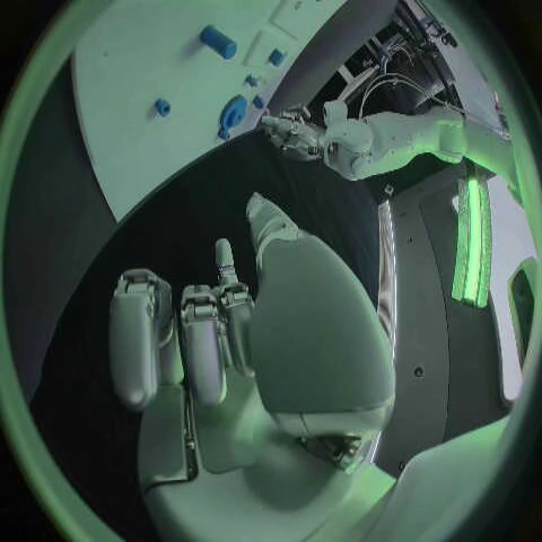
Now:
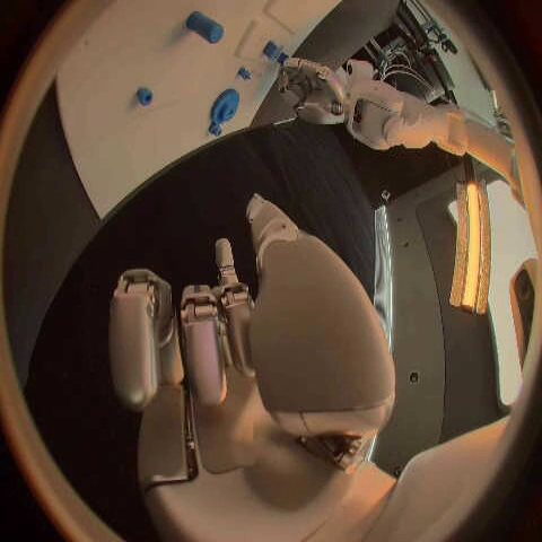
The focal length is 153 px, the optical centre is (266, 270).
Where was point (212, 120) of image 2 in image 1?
[222, 125]
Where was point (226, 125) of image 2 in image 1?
[234, 130]
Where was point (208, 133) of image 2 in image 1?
[217, 138]
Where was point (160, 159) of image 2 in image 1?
[174, 164]
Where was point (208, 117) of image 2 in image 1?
[218, 123]
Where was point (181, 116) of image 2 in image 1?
[194, 124]
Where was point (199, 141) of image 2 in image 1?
[210, 145]
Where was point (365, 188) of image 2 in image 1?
[368, 184]
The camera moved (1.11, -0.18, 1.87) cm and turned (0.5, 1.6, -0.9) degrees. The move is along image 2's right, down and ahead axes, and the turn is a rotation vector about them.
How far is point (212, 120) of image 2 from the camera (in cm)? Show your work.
Same point in image 1: (222, 125)
Lens distortion: too large to triangulate
Estimated depth ≈ 21.8 cm
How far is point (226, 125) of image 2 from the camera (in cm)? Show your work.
Same point in image 1: (234, 130)
Lens distortion: too large to triangulate
Estimated depth ≈ 27.5 cm
